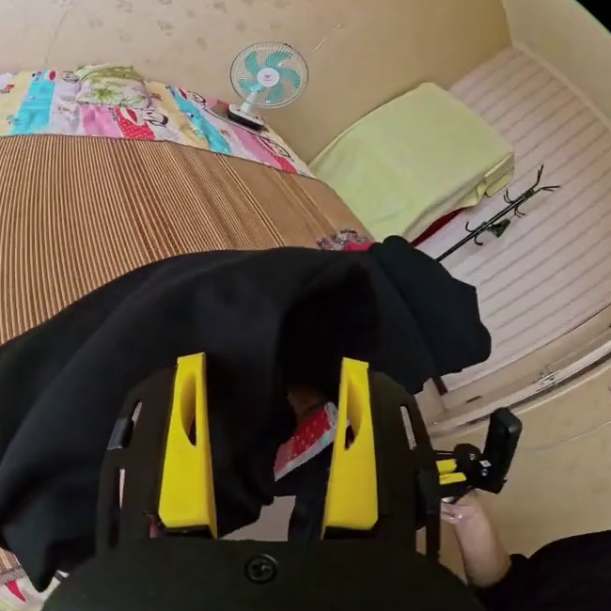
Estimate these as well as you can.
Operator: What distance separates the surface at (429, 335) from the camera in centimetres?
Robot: I'd estimate 52cm.
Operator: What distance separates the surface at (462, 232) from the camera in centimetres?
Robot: I'd estimate 204cm.
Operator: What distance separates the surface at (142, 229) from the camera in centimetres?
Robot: I'd estimate 41cm.
